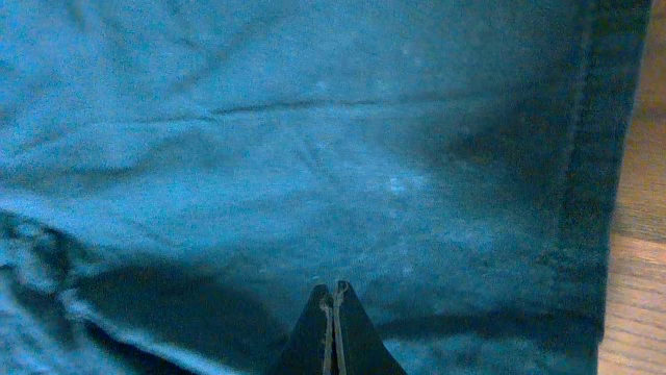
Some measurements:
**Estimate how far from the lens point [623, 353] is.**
115 mm

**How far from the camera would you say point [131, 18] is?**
182 mm

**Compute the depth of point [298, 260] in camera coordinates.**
167 mm

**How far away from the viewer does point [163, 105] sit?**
186 mm

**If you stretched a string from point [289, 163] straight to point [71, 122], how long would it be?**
170 mm

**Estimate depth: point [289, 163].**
156 mm

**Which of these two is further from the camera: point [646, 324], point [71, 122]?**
Point [71, 122]

